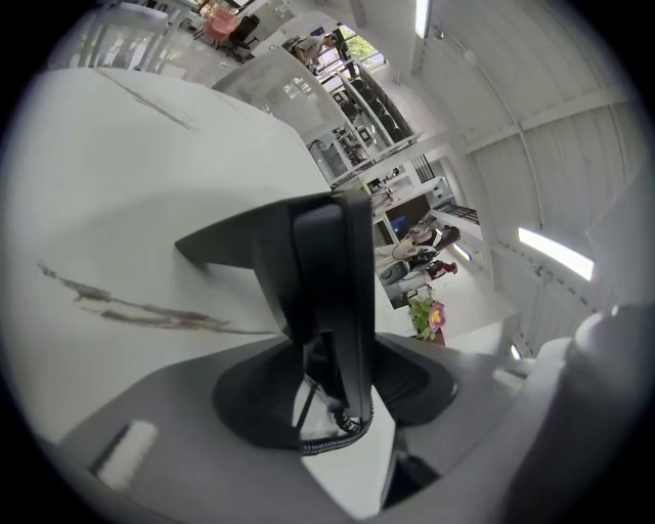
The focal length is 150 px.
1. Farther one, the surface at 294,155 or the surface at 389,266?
the surface at 389,266
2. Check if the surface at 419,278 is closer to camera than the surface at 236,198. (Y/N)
N
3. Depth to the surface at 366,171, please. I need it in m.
2.72 meters
